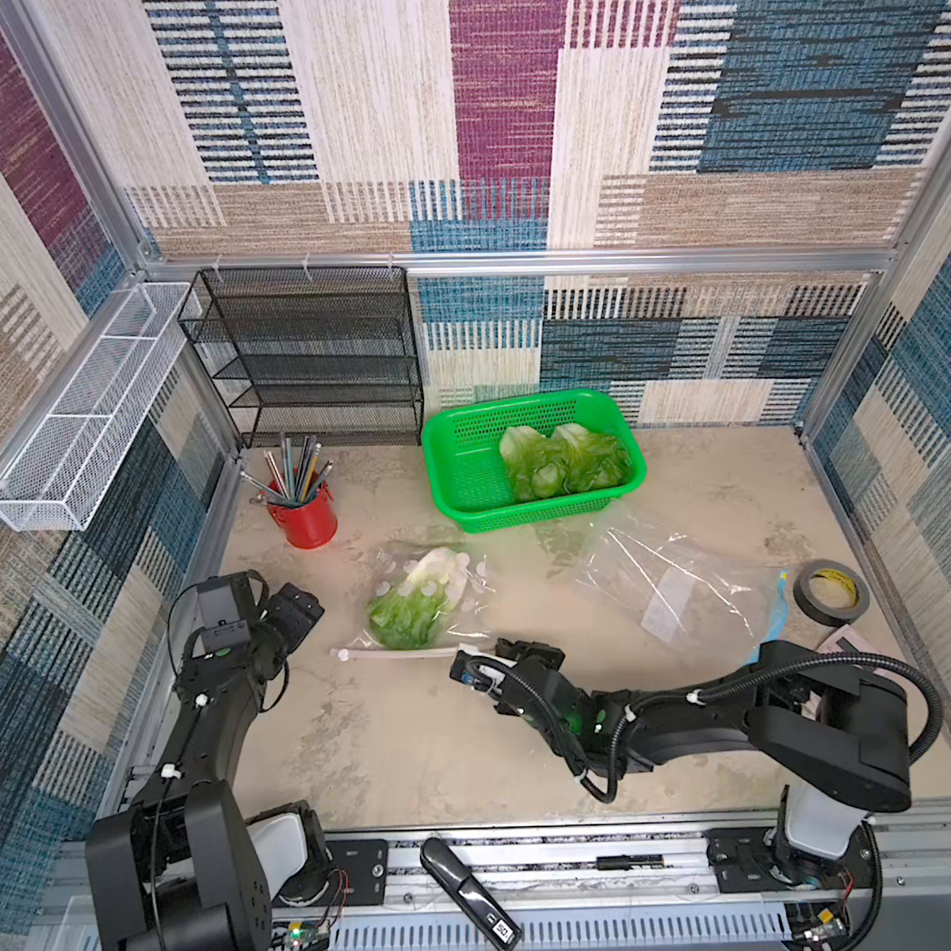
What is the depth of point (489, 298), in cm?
103.5
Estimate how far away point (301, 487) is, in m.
1.03
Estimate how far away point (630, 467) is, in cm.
106.4
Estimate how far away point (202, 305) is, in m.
0.94
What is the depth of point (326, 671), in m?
0.91
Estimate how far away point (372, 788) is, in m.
0.82
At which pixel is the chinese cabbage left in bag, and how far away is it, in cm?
(532, 465), 103.4 cm
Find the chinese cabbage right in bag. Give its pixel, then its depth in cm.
(589, 460), 104.5 cm
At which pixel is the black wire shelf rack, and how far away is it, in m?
(300, 356), 1.111 m
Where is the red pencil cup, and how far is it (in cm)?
(306, 525), 107.5 cm
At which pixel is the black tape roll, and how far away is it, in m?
(830, 617), 0.950 m
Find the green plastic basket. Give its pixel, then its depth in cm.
(534, 459), 103.8 cm
